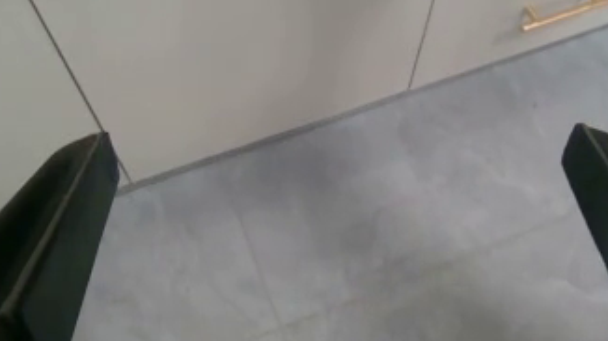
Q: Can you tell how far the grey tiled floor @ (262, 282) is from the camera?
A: Maybe 33in.
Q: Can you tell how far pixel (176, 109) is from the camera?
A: Maybe 27in.
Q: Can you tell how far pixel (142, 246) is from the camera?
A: Maybe 34in.
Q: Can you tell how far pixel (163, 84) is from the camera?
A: Maybe 26in.
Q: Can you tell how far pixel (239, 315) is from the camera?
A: Maybe 32in.
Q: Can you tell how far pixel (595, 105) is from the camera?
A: Maybe 39in.
